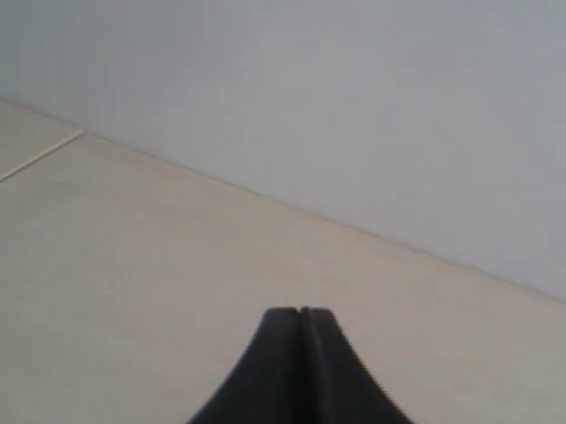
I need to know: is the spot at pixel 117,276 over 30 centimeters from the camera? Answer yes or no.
yes
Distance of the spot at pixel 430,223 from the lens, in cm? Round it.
71 centimeters
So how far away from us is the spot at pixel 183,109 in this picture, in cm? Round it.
71 centimeters
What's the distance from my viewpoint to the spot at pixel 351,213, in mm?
726 millimeters
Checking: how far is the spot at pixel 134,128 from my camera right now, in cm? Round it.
74 centimeters
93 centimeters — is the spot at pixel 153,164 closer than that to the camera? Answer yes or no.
yes
